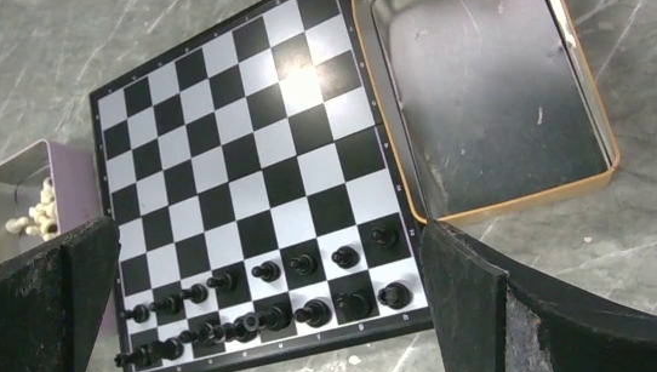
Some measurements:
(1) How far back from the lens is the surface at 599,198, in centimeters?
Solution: ~33.2 cm
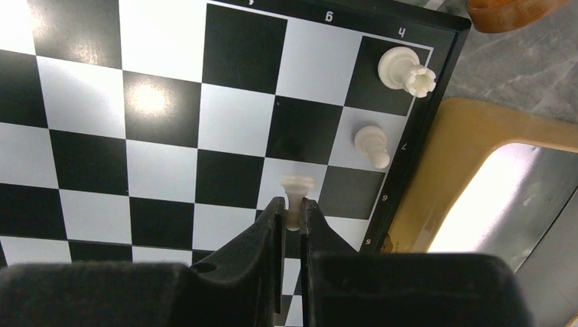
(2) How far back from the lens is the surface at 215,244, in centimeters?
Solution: ~18.7 cm
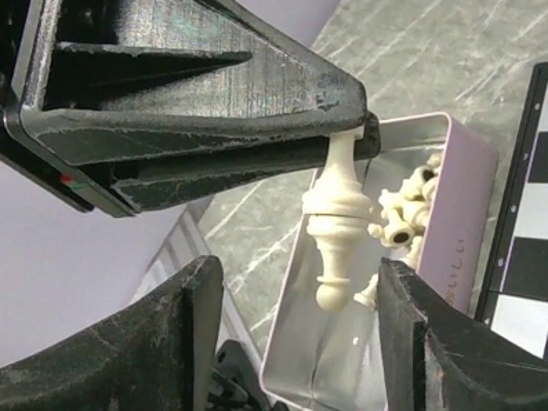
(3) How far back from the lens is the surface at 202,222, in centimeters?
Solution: ~64.1 cm
